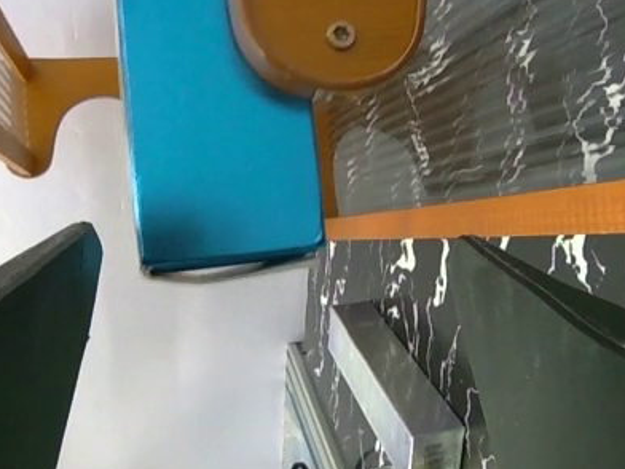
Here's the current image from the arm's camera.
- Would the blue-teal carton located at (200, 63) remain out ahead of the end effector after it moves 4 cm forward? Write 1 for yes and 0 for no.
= 0
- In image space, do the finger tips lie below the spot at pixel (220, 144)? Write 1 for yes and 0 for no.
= 1
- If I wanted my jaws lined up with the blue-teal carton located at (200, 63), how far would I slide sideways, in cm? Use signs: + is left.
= 1.5
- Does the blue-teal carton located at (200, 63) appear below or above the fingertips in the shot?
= above
